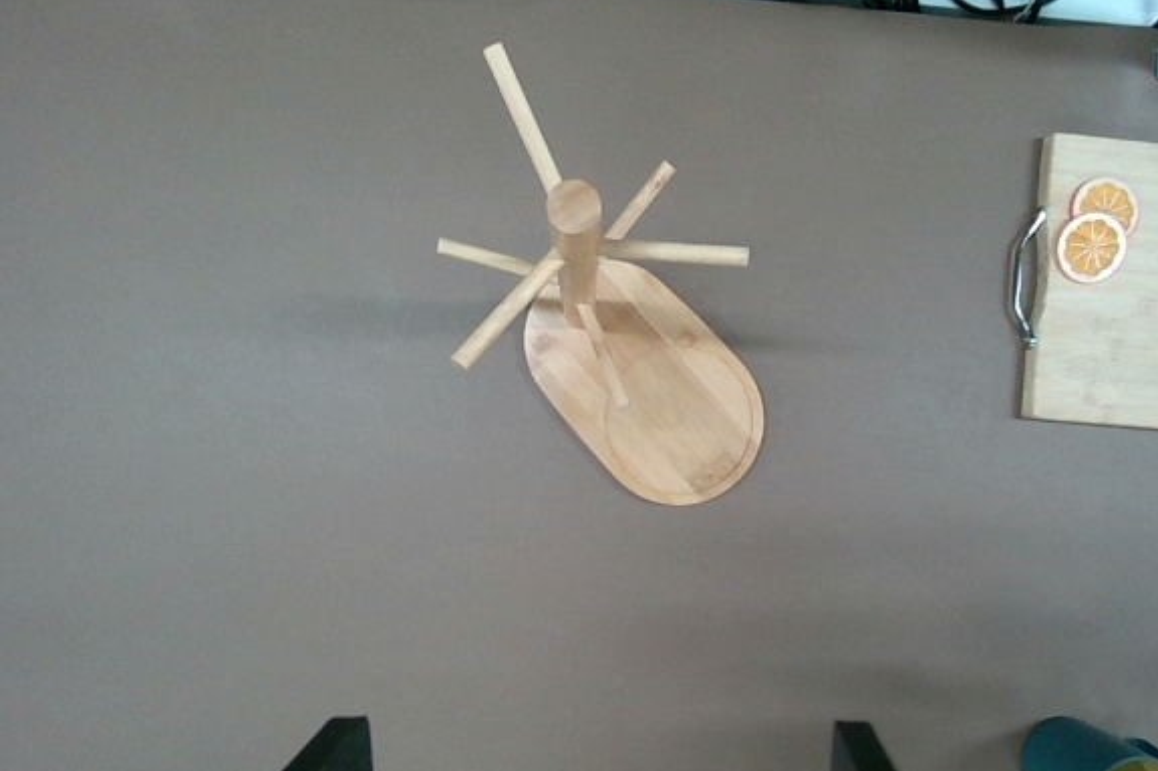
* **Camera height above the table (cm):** 63.5
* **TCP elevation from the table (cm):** 47.3
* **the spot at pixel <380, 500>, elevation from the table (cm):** 0.0
